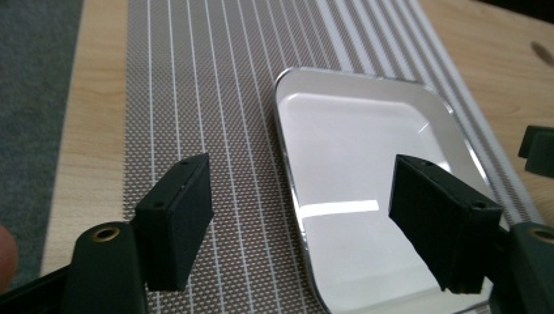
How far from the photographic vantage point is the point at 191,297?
0.120 m

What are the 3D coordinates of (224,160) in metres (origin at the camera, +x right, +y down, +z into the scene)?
(-0.028, 0.002, 0.152)

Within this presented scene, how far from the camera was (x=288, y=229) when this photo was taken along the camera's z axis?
148 millimetres

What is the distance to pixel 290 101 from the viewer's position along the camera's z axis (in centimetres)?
18.7

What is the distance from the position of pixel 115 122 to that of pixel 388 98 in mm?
190

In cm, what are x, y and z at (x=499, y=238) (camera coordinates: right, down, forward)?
(5.1, 1.9, 6.5)

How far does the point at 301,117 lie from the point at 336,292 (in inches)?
4.10

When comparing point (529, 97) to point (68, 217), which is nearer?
point (68, 217)

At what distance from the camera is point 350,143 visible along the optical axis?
0.190 m

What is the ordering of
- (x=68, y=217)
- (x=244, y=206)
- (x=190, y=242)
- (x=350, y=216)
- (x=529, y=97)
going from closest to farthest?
(x=190, y=242)
(x=68, y=217)
(x=244, y=206)
(x=350, y=216)
(x=529, y=97)

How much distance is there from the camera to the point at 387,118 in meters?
0.216

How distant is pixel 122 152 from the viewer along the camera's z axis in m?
0.135

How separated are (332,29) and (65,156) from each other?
21.2 cm

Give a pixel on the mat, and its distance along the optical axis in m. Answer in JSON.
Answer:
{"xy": [195, 118], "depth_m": 0.157}

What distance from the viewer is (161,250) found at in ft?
0.220

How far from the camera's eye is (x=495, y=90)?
0.301 metres

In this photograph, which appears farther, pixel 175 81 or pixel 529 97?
pixel 529 97
